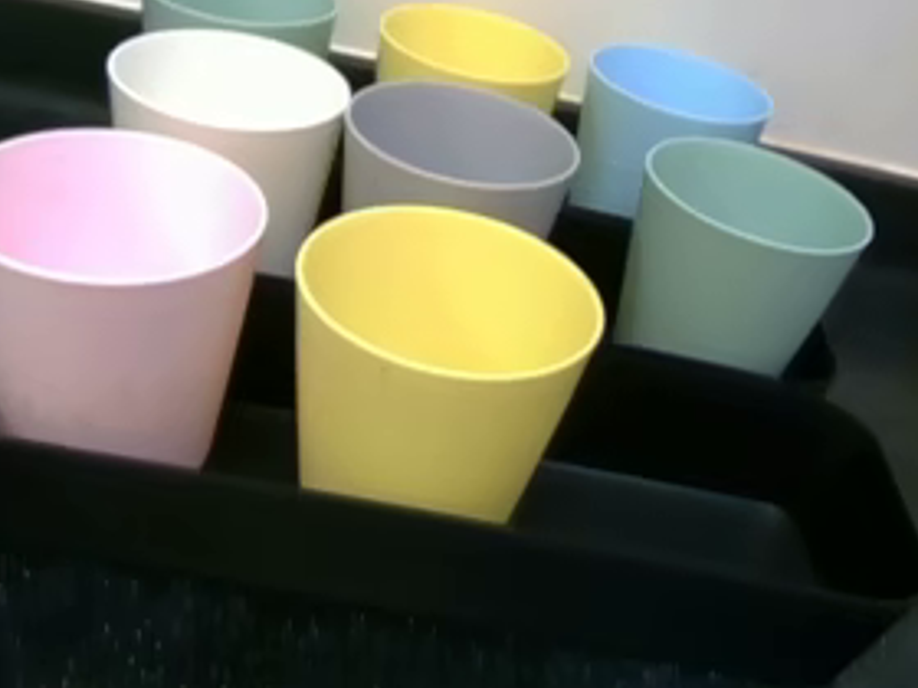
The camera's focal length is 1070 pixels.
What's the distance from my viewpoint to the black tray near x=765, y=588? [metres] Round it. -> around 0.26 m
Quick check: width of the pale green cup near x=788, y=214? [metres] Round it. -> around 0.07 m
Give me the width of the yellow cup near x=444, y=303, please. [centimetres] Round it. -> around 7 cm
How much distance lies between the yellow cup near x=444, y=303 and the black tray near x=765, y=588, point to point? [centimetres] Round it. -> around 11 cm
